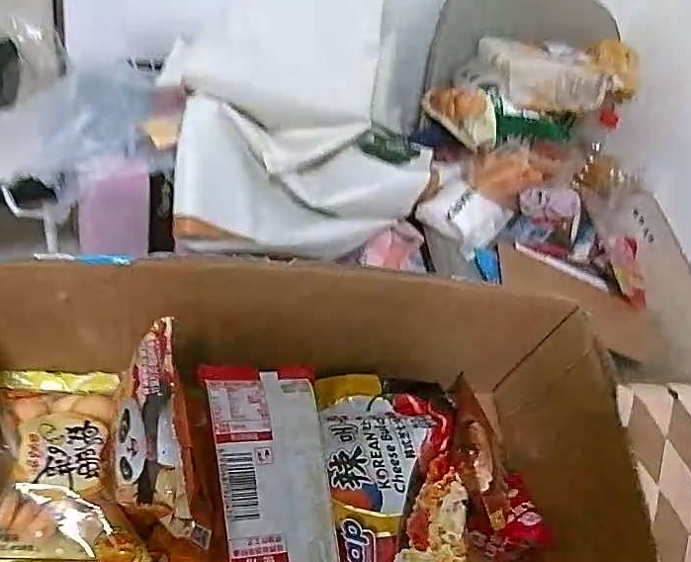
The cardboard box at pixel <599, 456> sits 11.9 in from the camera.
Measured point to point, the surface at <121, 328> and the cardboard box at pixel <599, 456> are 10.3 in apart.
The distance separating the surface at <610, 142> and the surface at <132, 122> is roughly 32.9 in.
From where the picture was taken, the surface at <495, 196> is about 36.2 in away.
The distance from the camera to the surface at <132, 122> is 29.9 in.
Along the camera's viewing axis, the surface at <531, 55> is 35.5 in out.
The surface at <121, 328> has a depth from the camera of 11.3 in.
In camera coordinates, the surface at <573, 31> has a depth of 37.5 in.
